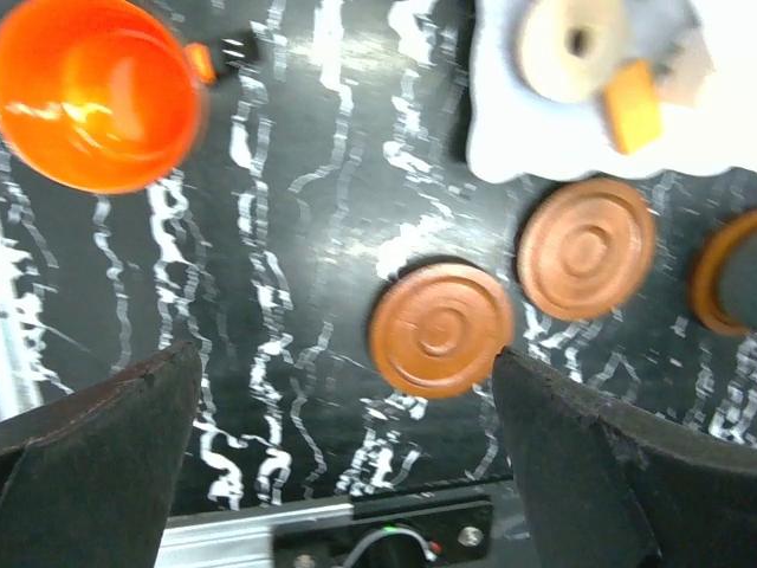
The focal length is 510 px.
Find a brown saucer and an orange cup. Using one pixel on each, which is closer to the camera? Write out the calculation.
Brown saucer: at (440, 326), depth ≈ 38.0 cm
Orange cup: at (91, 83), depth ≈ 28.6 cm
Comparison: 28.6 < 38.0
Closer: orange cup
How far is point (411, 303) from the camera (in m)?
0.37
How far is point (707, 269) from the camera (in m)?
0.40
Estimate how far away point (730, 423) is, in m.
0.48
